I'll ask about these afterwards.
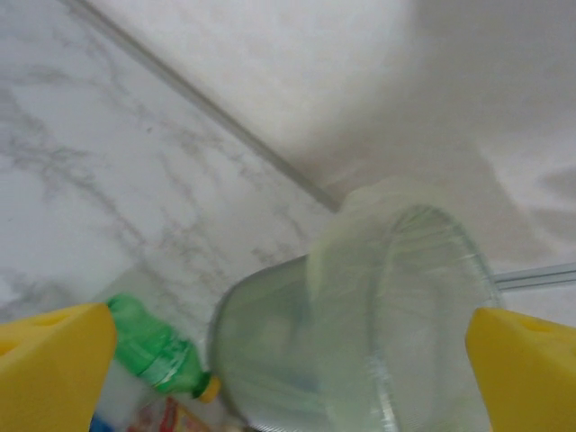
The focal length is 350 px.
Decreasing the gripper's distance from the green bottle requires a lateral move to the left.
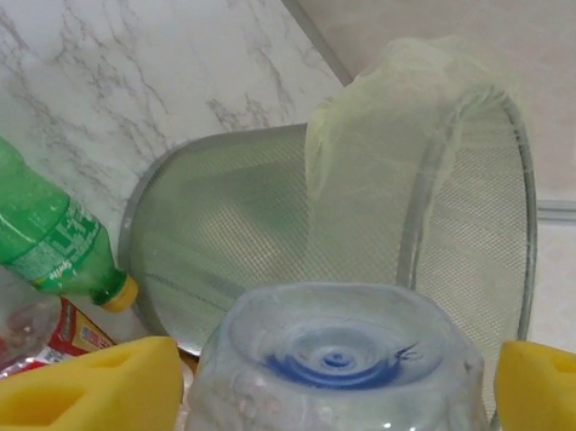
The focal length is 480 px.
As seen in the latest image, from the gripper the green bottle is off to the left.
